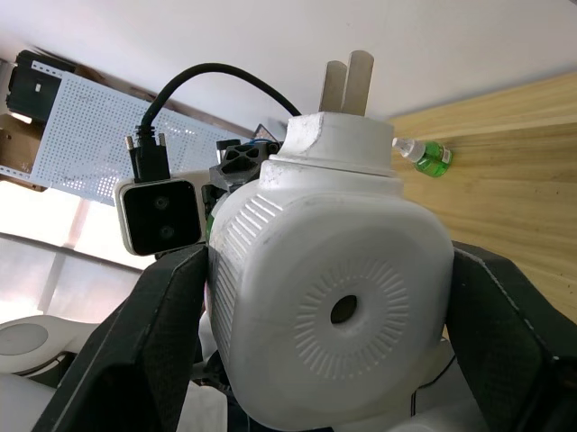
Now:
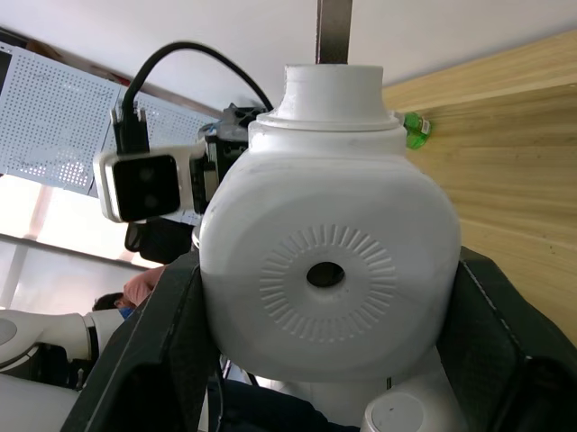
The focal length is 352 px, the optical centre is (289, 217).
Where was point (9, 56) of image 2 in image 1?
[59, 80]
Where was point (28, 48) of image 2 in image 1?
[76, 72]
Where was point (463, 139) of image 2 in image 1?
[483, 171]
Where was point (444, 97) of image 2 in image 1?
[466, 127]
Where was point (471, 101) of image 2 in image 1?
[492, 132]
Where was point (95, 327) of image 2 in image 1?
hidden
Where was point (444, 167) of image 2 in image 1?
[463, 197]
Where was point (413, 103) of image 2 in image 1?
[435, 131]
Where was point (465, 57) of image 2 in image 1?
[488, 87]
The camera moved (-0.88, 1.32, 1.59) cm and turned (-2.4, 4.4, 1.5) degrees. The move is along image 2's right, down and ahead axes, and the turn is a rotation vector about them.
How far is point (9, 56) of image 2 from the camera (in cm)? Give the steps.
Match in image 1: (59, 80)
Lens distortion: too large to triangulate
Depth by eye ≈ 118.3 cm
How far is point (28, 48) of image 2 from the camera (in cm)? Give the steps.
Match in image 1: (76, 72)
Lens distortion: too large to triangulate
Depth by eye ≈ 119.5 cm
